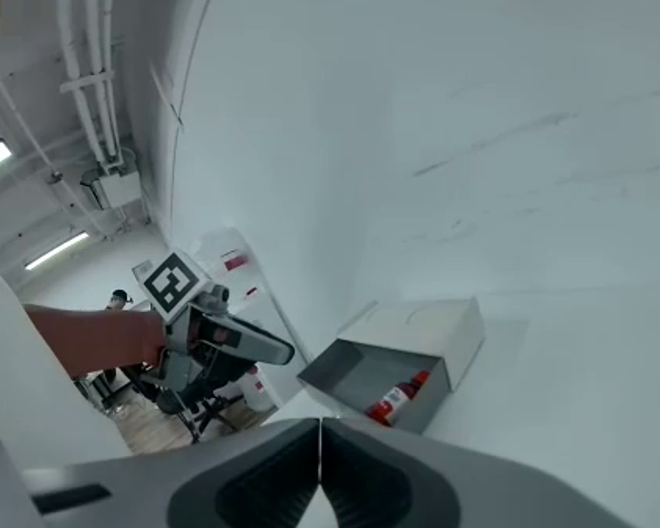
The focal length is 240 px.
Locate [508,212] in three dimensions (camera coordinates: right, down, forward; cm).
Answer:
(33.4, -10.7, 39.3)

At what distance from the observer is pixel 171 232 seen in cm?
302.5

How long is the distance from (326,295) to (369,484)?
869mm

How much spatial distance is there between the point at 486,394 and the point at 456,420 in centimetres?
5.7

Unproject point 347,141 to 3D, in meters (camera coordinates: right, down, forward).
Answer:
(0.045, -0.313, 0.588)

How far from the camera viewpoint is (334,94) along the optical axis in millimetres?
547

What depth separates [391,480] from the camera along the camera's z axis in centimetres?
5.4

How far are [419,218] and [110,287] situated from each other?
5.044 metres

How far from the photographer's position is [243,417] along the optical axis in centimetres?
145.2

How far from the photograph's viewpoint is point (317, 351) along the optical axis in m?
1.211

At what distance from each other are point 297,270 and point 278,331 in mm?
470

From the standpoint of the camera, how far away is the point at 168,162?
181.3 cm

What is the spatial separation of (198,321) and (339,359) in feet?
0.974

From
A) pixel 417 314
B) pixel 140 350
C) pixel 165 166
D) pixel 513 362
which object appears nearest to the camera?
pixel 140 350

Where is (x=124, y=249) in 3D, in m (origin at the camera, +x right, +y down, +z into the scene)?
(-3.822, -0.398, 3.627)

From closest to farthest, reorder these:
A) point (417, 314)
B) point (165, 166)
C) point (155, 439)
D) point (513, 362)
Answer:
point (513, 362) < point (417, 314) < point (155, 439) < point (165, 166)

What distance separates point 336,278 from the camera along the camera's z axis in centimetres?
84.7

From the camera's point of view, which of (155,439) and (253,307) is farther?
(155,439)

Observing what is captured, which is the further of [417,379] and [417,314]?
[417,314]

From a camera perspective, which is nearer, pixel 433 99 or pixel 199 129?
pixel 433 99

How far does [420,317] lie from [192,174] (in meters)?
1.710

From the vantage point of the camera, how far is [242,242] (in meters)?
1.299

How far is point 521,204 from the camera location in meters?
0.371
